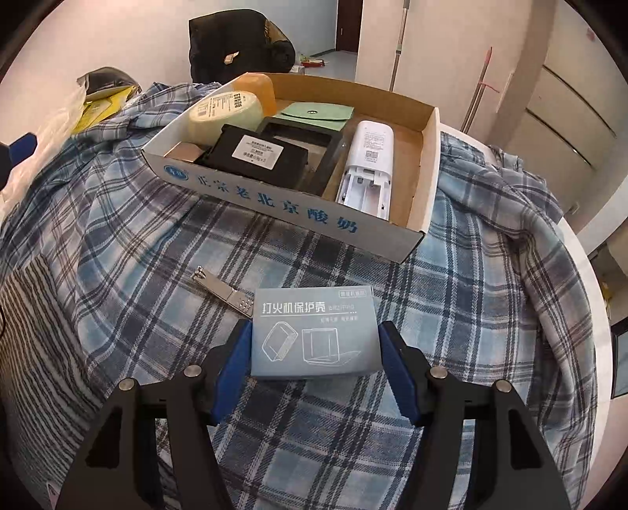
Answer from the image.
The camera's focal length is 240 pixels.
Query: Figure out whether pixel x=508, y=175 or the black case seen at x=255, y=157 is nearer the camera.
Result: the black case seen at x=255, y=157
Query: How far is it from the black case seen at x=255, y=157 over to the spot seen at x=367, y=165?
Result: roughly 8.6 centimeters
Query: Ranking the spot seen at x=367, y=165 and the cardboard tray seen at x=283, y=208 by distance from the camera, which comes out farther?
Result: the spot seen at x=367, y=165
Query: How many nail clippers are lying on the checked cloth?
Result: one
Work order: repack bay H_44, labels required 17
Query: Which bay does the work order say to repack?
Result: H_44
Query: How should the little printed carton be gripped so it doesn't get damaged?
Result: Hold it gently by its two ends, without squeezing hard enough to crush the card.
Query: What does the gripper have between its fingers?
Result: a small grey-blue box
